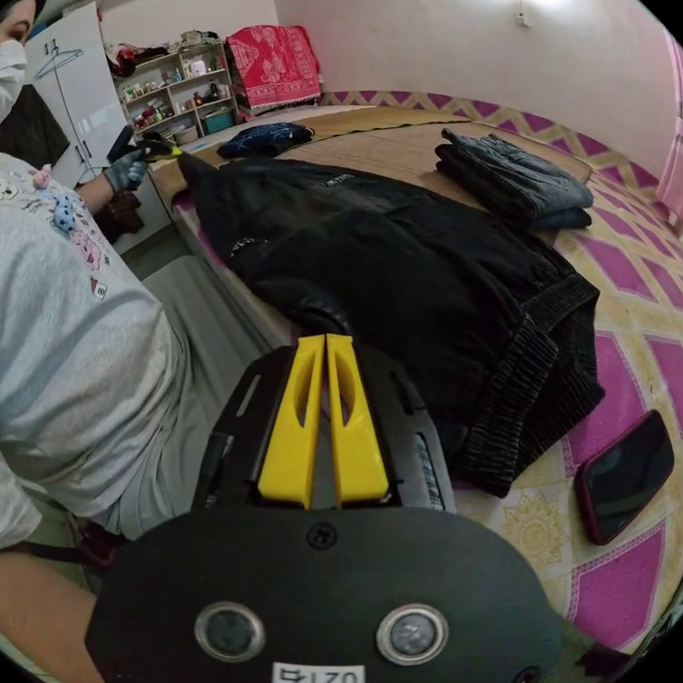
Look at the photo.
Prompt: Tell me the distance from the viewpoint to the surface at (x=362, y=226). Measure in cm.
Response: Roughly 37.3 cm.

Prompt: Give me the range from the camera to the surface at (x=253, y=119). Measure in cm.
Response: Roughly 201.3 cm.

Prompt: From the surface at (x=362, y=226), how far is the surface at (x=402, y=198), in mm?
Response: Roughly 162 mm.

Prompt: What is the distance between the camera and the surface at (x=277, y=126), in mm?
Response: Roughly 852 mm.

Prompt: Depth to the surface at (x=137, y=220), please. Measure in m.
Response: Roughly 1.820 m.

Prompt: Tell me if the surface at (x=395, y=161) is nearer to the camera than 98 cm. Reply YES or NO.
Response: YES.

